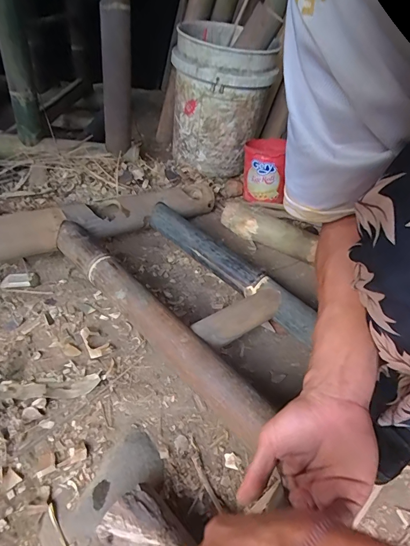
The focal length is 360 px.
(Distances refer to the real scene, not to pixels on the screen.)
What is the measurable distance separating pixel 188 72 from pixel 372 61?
86.6cm

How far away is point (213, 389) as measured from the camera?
1.530ft

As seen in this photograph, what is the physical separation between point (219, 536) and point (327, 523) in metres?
0.074

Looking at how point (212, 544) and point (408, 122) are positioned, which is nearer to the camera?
point (212, 544)

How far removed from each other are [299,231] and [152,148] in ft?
2.264

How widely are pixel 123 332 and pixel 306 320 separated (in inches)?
12.57

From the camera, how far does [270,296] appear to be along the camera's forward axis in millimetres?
642

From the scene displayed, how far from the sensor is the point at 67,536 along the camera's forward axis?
15.66 inches

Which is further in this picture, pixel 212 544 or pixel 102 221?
pixel 102 221

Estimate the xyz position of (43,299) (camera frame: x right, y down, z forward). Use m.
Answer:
(-0.301, 0.050, 0.676)

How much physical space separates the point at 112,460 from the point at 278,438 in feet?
0.815

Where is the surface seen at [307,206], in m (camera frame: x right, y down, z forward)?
(0.104, -0.068, 0.369)

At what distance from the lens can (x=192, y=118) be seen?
1063 millimetres

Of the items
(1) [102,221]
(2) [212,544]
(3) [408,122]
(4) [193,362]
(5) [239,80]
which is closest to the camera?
(2) [212,544]

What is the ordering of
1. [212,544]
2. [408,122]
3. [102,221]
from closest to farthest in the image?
[212,544] < [408,122] < [102,221]

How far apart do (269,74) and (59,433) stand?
3.259 feet

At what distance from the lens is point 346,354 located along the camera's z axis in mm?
327

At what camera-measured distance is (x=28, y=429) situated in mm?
491

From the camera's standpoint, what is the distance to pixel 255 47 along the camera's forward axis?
0.917 meters

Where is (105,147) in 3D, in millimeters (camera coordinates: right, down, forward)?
(-301, -379, 1095)

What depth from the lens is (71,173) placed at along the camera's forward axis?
1001 millimetres

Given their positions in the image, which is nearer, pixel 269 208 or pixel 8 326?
pixel 8 326

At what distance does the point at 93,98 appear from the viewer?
5.386ft
